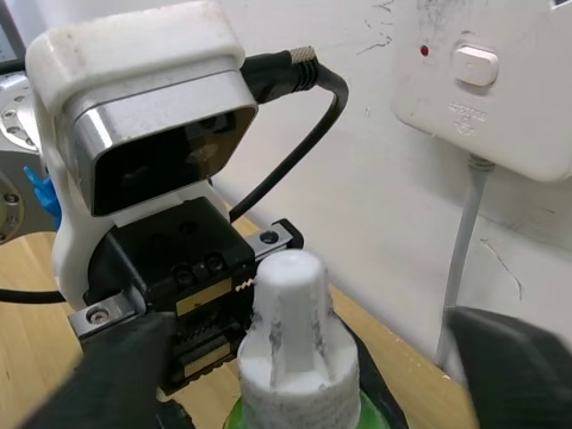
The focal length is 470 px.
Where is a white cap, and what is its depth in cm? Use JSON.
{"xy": [298, 354], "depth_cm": 9.7}
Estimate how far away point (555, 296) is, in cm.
22.1
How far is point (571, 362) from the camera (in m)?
0.074
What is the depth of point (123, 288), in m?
0.139
